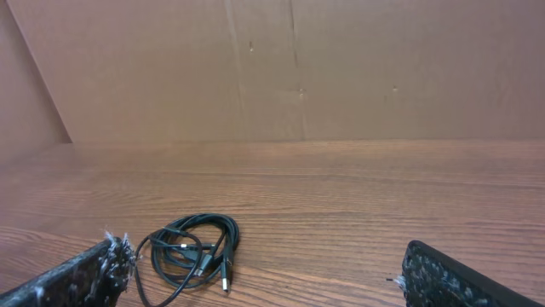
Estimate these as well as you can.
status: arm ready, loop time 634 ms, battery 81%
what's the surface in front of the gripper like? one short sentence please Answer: it's a mostly bare brown tabletop with a wood-grain look.
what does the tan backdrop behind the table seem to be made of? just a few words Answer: looks like cardboard
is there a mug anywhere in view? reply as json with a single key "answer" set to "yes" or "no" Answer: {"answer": "no"}
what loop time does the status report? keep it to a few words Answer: 634 ms
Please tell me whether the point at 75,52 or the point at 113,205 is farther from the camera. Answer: the point at 75,52
